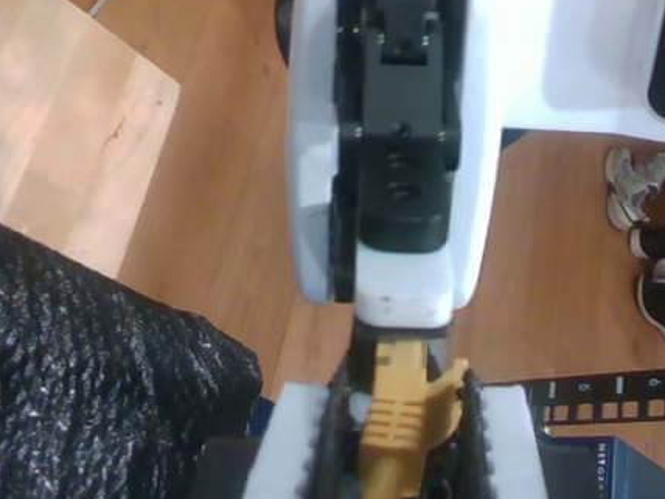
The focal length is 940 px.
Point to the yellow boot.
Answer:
[400,425]

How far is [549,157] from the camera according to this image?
2812 mm

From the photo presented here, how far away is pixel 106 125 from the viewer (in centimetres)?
68.7

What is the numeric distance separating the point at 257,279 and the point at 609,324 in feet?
4.94

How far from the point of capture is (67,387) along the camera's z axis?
0.52 meters

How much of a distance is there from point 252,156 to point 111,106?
1.21m

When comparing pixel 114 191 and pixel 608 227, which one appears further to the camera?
pixel 608 227

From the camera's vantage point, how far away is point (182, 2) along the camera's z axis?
1816 mm

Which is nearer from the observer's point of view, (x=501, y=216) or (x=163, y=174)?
(x=163, y=174)

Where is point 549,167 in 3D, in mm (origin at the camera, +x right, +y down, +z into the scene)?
(652, -247, 2804)

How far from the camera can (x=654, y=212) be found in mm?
3321

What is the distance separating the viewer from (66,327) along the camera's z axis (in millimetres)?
521

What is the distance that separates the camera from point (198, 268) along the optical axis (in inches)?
69.60

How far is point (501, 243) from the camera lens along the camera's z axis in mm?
2552

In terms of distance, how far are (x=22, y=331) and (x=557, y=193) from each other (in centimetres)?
247.5

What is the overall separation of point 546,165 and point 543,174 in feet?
0.14

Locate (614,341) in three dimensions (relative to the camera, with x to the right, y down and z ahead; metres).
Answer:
(0.893, 0.292, 2.966)
